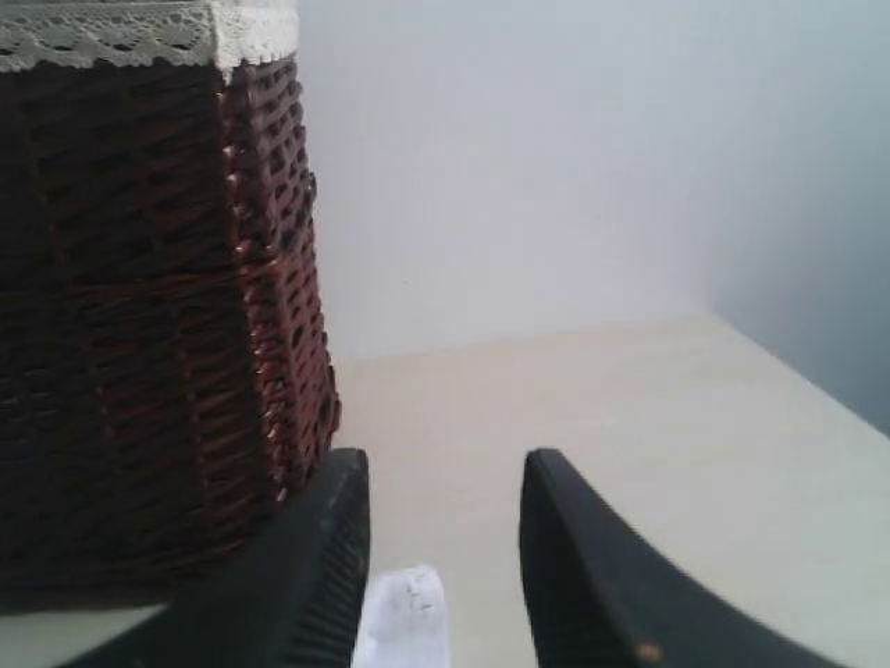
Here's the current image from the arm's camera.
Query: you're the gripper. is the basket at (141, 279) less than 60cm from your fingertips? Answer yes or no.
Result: Yes.
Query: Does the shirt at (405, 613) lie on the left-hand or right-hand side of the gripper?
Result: Left.
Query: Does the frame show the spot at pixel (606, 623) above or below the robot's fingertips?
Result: Below.
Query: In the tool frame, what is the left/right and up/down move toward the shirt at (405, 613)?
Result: 2.0cm to the left and 21.9cm down.
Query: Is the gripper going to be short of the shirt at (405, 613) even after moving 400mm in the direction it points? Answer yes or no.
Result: No.
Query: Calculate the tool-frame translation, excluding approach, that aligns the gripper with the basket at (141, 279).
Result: 14.7cm to the left and 3.2cm down.
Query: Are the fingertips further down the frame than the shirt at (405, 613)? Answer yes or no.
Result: No.
